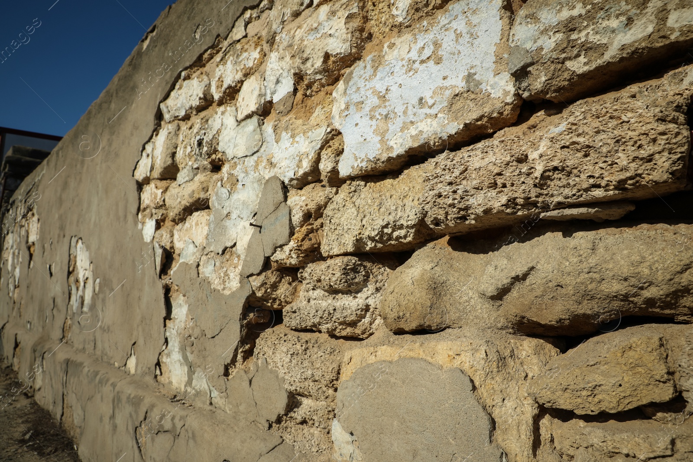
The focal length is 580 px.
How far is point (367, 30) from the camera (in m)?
1.384
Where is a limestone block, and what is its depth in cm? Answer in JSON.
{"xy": [608, 373], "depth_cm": 98.9}
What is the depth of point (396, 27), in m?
1.320
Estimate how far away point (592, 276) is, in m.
1.018
